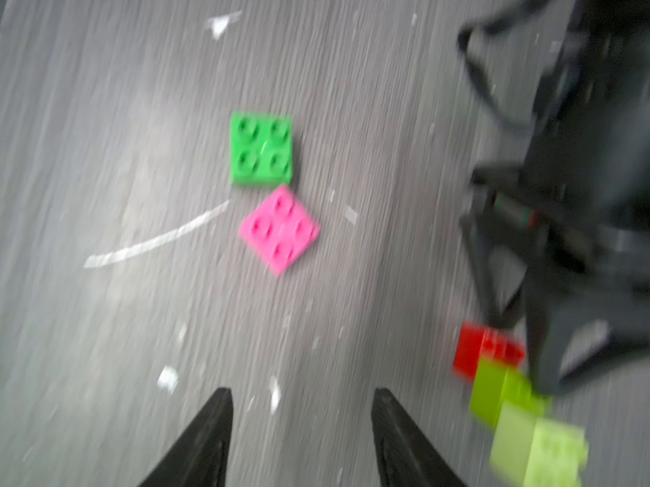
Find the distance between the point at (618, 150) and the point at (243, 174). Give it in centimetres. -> ~14.9 centimetres.
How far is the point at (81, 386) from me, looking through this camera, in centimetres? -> ~13.6 centimetres.
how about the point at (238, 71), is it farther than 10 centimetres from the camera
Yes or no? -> Yes.
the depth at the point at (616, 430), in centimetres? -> ~22.5 centimetres.
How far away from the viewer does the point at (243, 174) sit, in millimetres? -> ~138 millimetres.
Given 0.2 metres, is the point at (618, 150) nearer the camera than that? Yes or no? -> Yes.
